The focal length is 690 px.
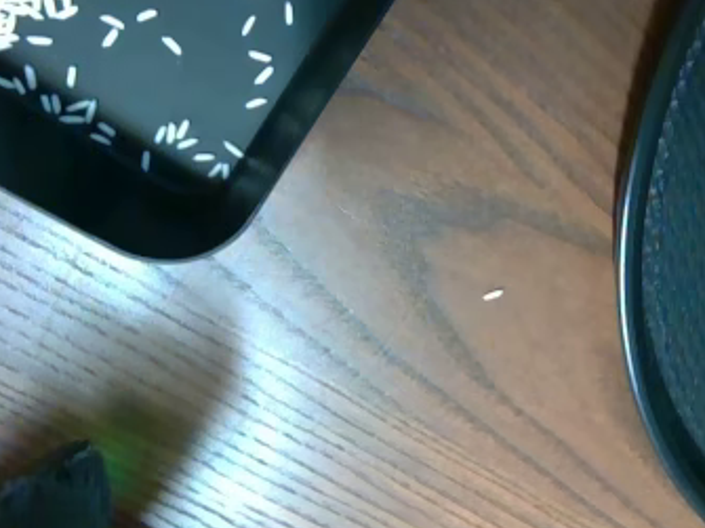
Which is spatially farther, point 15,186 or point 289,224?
point 289,224

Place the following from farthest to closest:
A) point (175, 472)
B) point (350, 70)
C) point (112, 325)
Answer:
point (175, 472) > point (112, 325) > point (350, 70)

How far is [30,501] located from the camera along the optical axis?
0.272 feet

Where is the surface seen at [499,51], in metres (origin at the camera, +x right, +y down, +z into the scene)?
(0.047, -0.067, 0.209)

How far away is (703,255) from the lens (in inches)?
9.15

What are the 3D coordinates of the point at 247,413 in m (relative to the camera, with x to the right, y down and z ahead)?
(-0.036, 0.053, 0.250)

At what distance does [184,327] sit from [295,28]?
0.345 feet

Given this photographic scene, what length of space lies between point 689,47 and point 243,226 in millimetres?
150

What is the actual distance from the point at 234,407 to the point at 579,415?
5.06 inches

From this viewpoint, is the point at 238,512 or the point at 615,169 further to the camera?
the point at 238,512

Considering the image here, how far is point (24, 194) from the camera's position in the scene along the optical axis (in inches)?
7.06

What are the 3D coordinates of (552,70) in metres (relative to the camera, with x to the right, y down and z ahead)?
(0.064, -0.062, 0.212)

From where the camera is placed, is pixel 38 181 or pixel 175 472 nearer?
pixel 38 181

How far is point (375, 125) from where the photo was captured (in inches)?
8.51

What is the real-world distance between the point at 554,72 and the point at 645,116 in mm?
34

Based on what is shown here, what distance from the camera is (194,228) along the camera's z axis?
20.5cm

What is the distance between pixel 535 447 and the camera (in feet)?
0.857

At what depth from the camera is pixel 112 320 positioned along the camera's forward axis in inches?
9.31

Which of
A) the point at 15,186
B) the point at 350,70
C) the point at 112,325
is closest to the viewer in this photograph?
the point at 15,186

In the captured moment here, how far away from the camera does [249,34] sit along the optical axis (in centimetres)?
20.2

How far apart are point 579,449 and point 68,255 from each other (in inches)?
7.75

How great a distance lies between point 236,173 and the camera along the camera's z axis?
21.4 cm

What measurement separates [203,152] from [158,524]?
142mm
